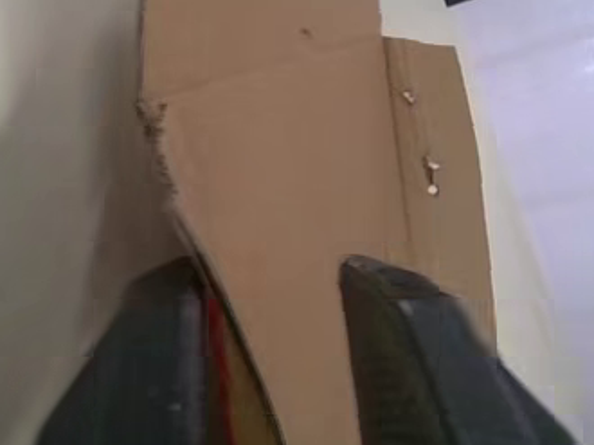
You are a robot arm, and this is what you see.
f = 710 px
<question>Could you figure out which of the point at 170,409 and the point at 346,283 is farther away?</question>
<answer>point at 346,283</answer>
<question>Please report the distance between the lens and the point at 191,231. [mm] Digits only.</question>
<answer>91</answer>
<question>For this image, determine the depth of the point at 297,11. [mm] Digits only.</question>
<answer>151</answer>
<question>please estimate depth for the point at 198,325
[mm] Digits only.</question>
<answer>75</answer>
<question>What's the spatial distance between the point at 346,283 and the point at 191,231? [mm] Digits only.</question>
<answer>21</answer>
